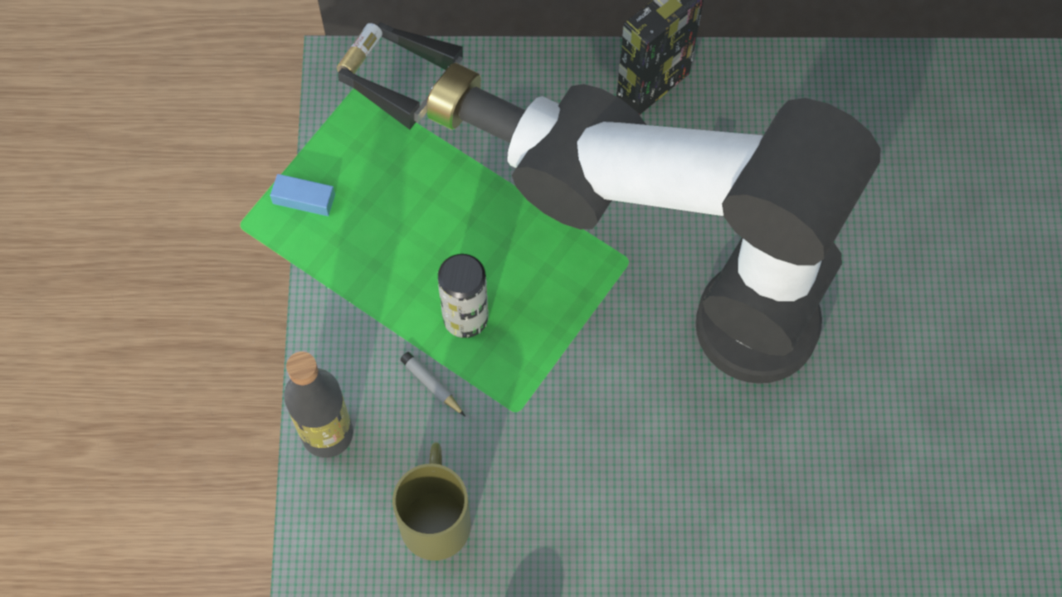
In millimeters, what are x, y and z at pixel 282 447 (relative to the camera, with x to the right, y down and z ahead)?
(-281, 169, 1860)

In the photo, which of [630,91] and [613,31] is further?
[613,31]

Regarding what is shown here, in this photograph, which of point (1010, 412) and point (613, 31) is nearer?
point (1010, 412)

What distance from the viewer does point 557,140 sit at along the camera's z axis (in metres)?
1.759

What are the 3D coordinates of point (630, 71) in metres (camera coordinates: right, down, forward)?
(0.118, -0.268, 1.939)

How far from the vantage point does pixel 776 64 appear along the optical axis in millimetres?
2044

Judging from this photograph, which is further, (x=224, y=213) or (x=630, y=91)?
(x=224, y=213)

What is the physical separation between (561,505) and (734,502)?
0.637ft

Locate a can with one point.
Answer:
(463, 295)

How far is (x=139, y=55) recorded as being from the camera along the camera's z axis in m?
2.796

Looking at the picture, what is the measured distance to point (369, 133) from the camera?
6.581ft

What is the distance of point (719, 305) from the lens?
1.764 metres

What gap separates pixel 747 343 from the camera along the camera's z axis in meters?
1.811

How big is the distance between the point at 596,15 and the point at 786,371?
68.0cm

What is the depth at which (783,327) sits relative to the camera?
5.669 ft

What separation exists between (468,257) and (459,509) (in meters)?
0.282

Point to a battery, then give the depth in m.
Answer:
(360, 48), 1.859 m

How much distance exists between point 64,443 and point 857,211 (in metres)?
1.296

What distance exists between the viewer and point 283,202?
195.9 centimetres
